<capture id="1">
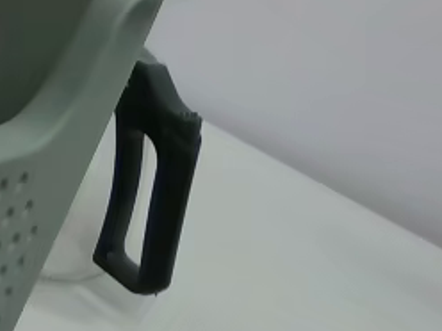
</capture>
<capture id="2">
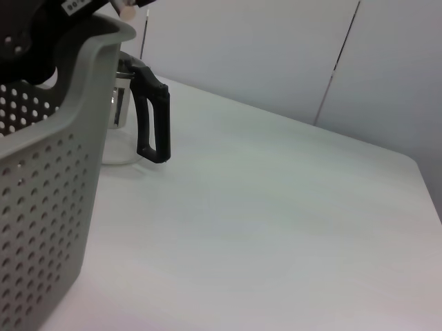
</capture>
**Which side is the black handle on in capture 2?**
left

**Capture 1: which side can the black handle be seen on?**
left

